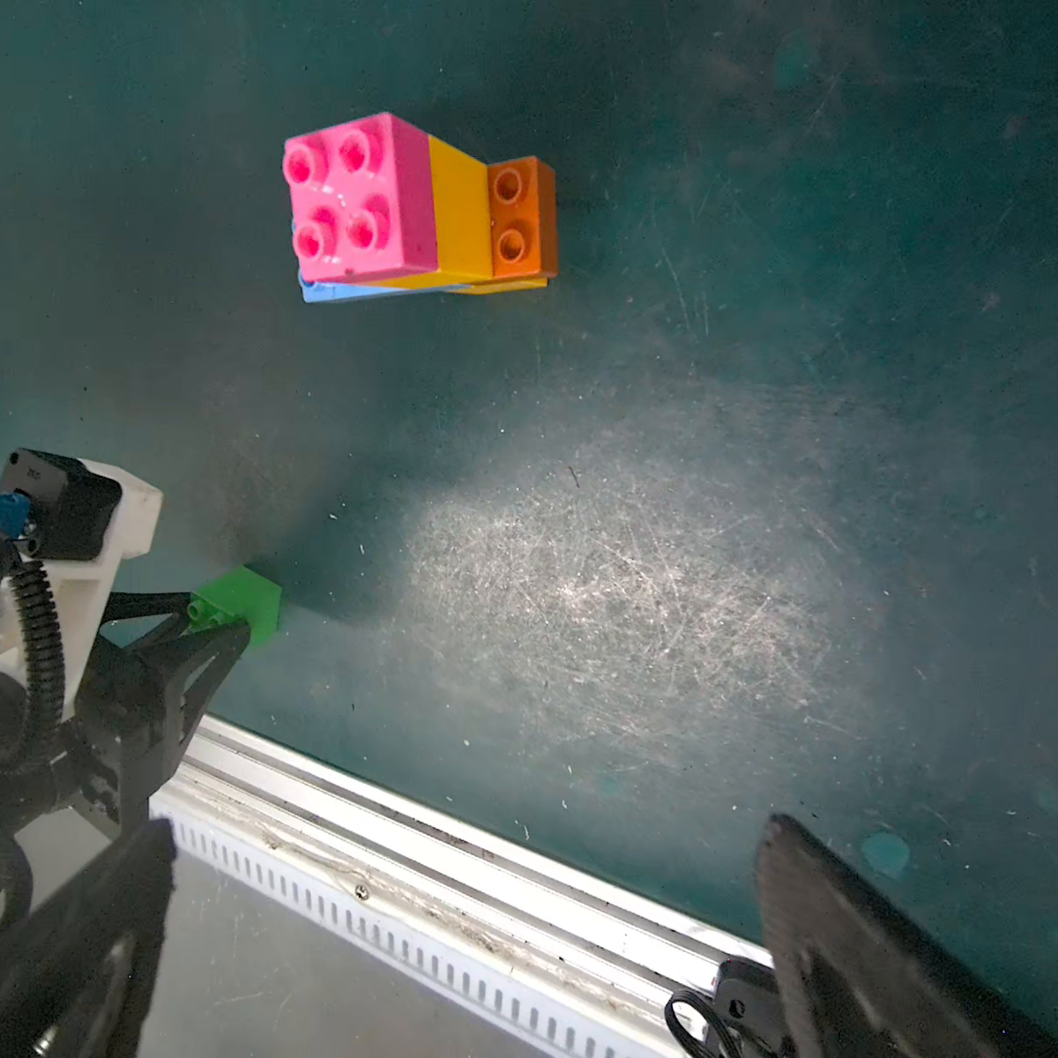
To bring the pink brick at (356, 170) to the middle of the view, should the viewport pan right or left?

Left

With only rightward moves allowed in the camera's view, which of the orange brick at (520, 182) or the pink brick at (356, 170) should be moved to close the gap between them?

The pink brick

